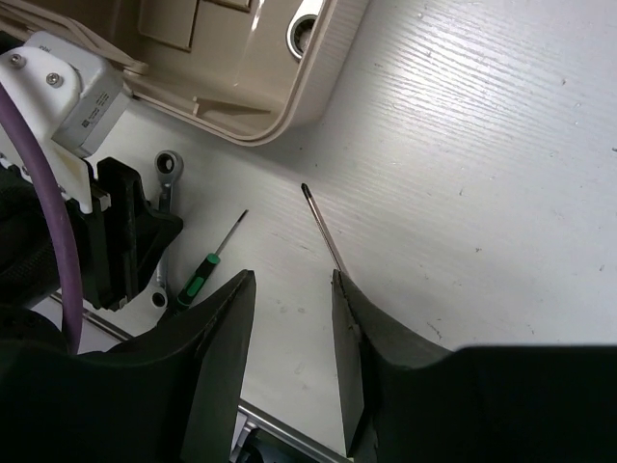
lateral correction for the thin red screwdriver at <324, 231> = right
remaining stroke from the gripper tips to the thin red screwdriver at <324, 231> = 10.2 cm
